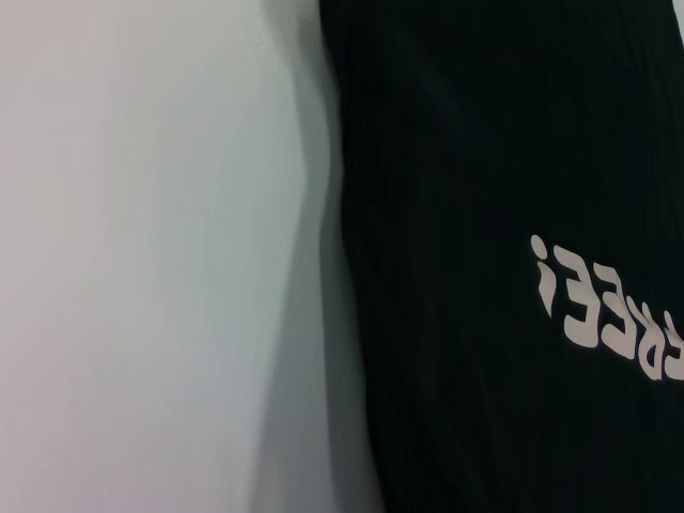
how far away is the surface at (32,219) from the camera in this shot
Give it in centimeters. 16.3
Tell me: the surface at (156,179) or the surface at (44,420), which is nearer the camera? surface at (44,420)
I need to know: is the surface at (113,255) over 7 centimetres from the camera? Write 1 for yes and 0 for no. 1
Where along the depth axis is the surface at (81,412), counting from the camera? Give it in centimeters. 15.7
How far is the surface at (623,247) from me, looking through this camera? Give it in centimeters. 41.5
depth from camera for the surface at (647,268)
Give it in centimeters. 42.9
